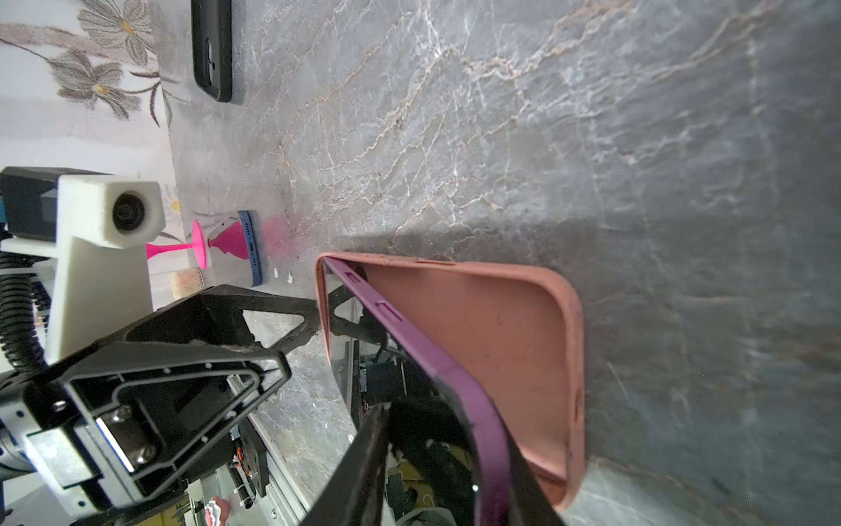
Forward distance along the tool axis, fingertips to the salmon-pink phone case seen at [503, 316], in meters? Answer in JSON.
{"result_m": 0.020}

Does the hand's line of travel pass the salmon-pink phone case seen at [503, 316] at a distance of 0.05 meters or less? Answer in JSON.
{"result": true}

